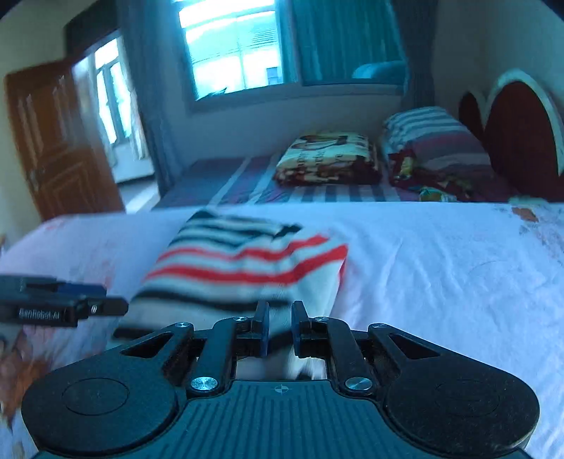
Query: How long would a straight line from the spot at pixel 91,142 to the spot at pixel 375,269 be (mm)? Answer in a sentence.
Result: The 3D distance between the spot at pixel 91,142 and the spot at pixel 375,269 comes to 2745 mm.
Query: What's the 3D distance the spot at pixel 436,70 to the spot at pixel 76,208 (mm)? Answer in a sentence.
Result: The vector from the spot at pixel 436,70 to the spot at pixel 76,208 has a length of 3094 mm.
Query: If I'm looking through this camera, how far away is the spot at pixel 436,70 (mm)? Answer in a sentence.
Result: From where the picture was taken, the spot at pixel 436,70 is about 1265 mm away.
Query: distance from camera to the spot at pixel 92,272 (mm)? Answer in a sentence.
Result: Relative to the camera, the spot at pixel 92,272 sits at a depth of 385 mm.
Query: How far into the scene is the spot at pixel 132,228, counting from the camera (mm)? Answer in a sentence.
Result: The picture puts the spot at pixel 132,228 at a depth of 505 mm.
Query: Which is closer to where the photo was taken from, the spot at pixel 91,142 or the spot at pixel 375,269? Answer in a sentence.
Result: In this photo, of the spot at pixel 91,142 and the spot at pixel 375,269, the one closer to the camera is the spot at pixel 375,269.
